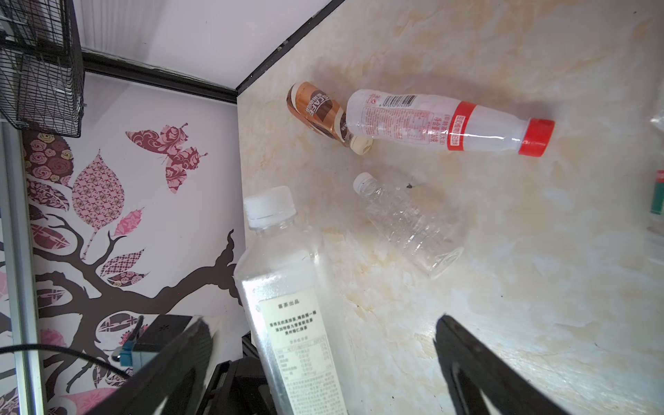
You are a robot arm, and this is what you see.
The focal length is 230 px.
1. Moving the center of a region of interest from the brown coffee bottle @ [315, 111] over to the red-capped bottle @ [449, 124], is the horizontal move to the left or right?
right
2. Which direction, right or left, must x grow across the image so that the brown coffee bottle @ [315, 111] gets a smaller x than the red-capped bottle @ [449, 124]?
right
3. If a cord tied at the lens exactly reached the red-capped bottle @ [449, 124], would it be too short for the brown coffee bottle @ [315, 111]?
yes
